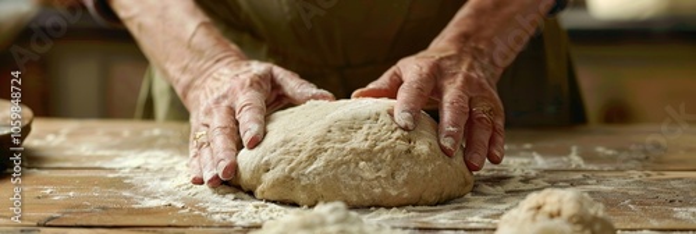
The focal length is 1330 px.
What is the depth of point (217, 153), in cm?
135.9
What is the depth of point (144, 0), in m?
1.689
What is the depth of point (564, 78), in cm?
184.6
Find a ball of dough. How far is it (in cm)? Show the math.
Position in the image: (350, 158)
Edge pixels: (241, 152), (469, 172)
Span in the image = sqrt((469 - 241)^2 + (172 - 152)^2) = 229 px
Physical span: about 22.5 cm
Depth = focal length * physical span / span in the image = 1330 * 22.5 / 229 = 130.7 cm
